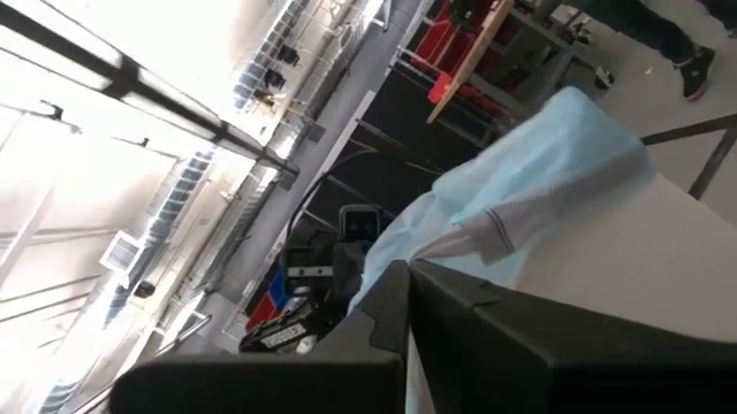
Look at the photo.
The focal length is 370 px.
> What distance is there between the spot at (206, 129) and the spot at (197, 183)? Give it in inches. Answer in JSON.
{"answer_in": 56.1}
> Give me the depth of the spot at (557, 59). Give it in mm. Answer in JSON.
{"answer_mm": 2997}
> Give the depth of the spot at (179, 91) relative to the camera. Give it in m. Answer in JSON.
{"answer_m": 2.187}
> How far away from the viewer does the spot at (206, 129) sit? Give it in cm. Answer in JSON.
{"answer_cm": 269.5}
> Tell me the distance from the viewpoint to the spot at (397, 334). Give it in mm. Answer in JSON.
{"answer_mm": 63}
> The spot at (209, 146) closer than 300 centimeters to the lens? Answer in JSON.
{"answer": false}
